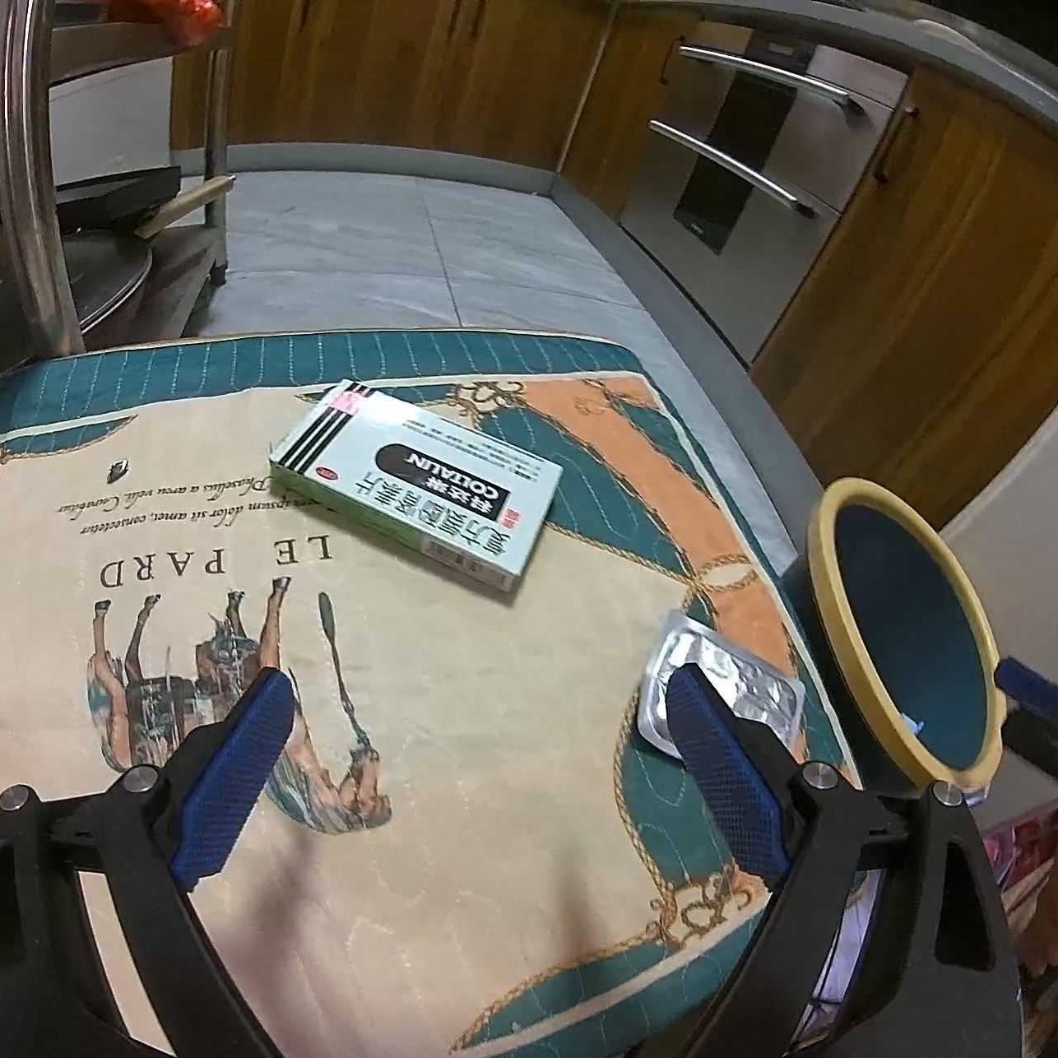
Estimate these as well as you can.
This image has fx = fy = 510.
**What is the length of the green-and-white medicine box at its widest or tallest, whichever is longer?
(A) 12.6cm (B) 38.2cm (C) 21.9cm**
(A) 12.6cm

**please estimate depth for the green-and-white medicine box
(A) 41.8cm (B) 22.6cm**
(B) 22.6cm

